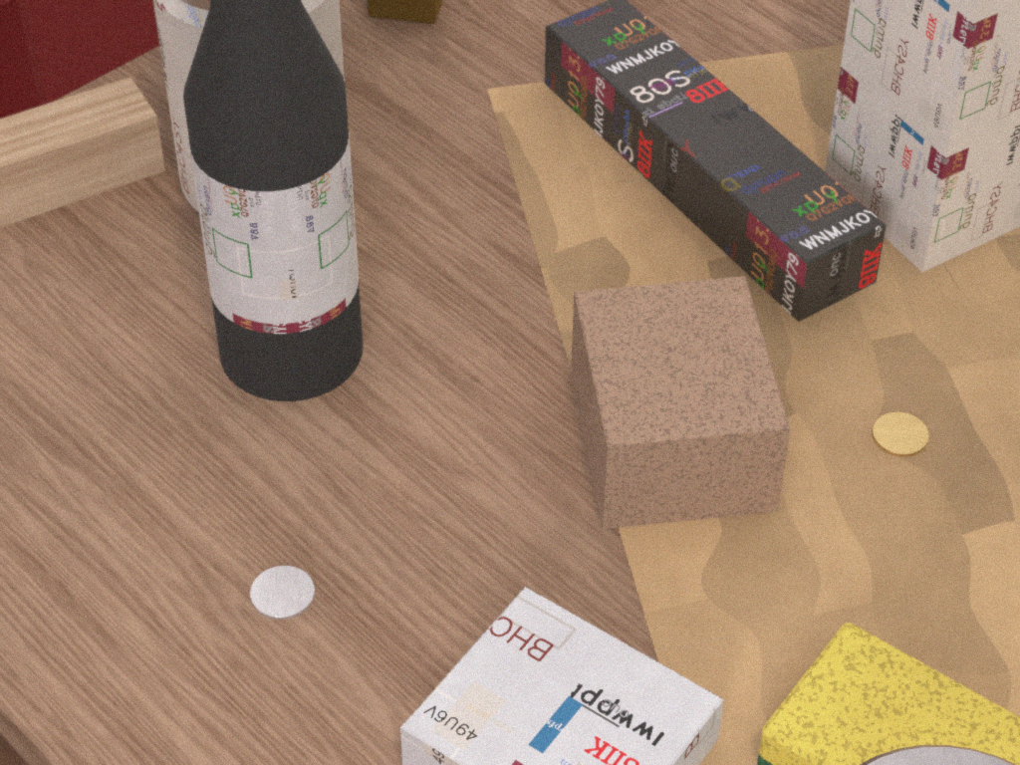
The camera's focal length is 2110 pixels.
> Depth to the coin at (282, 593), please.
About 79.4 cm.
> How much is the width of the coin at (282, 593)?
About 2.4 cm.
> Next, the distance between the box at (677, 402) and the coin at (282, 593).
About 16.5 cm.
